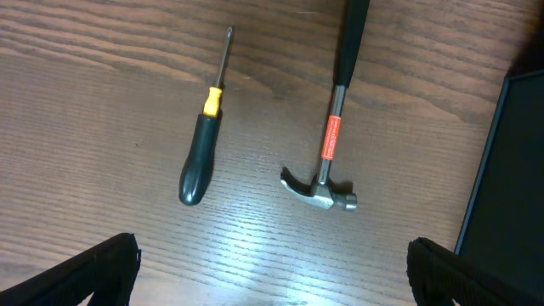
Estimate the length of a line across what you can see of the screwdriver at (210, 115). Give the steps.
Physical size: about 15.1 cm
Edges: (189, 205), (232, 29)
Size in the image = sqrt((232 - 189)^2 + (205 - 29)^2) = 181 px
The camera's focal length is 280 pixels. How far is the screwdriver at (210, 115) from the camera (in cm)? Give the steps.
Depth = focal length * physical size / size in the image = 280 * 15.1 / 181 = 23.4 cm
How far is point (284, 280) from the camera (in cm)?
25.2
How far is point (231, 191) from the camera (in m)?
0.245
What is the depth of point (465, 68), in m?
0.229
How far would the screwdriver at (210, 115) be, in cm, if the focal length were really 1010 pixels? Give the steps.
Depth = focal length * physical size / size in the image = 1010 * 15.1 / 181 = 84.3 cm
